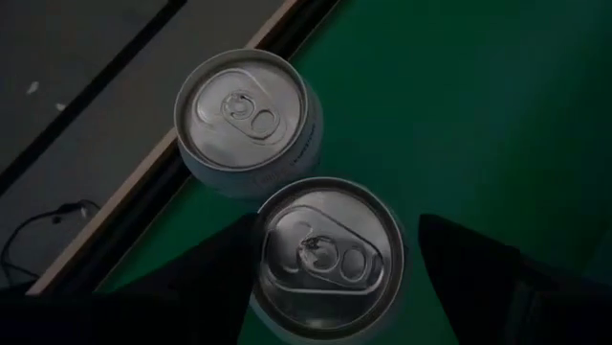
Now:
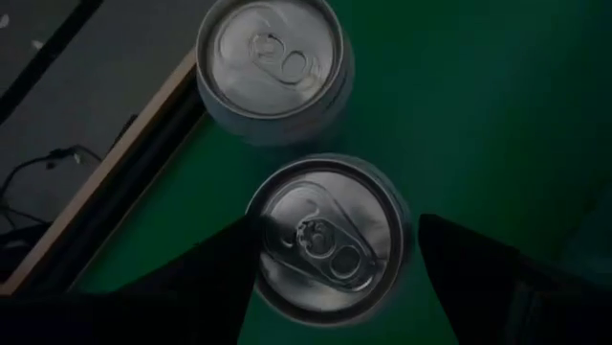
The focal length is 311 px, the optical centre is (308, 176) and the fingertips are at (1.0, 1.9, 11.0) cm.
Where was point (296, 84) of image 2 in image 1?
[265, 139]
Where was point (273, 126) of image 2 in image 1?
[246, 177]
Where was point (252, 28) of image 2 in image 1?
[227, 91]
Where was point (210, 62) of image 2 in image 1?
[188, 124]
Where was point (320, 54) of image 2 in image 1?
[288, 110]
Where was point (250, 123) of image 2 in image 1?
[224, 176]
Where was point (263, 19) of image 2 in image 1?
[236, 83]
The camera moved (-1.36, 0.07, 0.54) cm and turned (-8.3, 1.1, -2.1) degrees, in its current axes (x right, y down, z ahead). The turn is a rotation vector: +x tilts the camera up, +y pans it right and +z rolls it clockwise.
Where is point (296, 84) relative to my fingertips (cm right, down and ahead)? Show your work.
In image 1: (265, 139)
Lens distortion: small
Corrected for the turn = (265, 139) rotated by (8.3, -1.1, 2.1) degrees = (260, 90)
Shift in x = 260 - 296 = -36 px
Pixels from centre = 260 - 308 = -48 px
Depth = (focal length · move right - pixels from centre · move ahead) / shift = (311 · (-1.36) - (-48) · 0.54) / (-36) = (-422.96 - (-25.92)) / (-36) = -397.04 / (-36) = 11.0 cm
Right of the camera = (x - centre x) · depth / focal length = (296 - 308) · 11.0 / 311 = -0.4 cm
Down from the camera = (y - centre y) · depth / focal length = (84 - 176) · 11.0 / 311 = -3.3 cm
Offset = (right, down, depth) - fingertips = (-0.4, -3.3, 11.0) - (1.0, 1.9, 11.0) = (-1.4, -5.2, 0.0) cm
Between the fingers? no
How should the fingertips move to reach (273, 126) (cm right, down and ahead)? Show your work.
In image 1: (246, 177)
Lens distortion: small
Corrected for the turn = (246, 177) rotated by (8.3, -1.1, 2.1) degrees = (240, 129)
Shift in x = 240 - 273 = -33 px
Pixels from centre = 240 - 308 = -68 px
Depth = (focal length · move right - pixels from centre · move ahead) / shift = (311 · (-1.36) - (-68) · 0.54) / (-33) = (-422.96 - (-36.72)) / (-33) = -386.24 / (-33) = 11.7 cm
Right of the camera = (x - centre x) · depth / focal length = (273 - 308) · 11.7 / 311 = -1.3 cm
Down from the camera = (y - centre y) · depth / focal length = (126 - 176) · 11.7 / 311 = -1.9 cm
Offset = (right, down, depth) - fingertips = (-1.3, -1.9, 11.7) - (1.0, 1.9, 11.0) = (-2.3, -3.8, 0.7) cm
Between the fingers? no
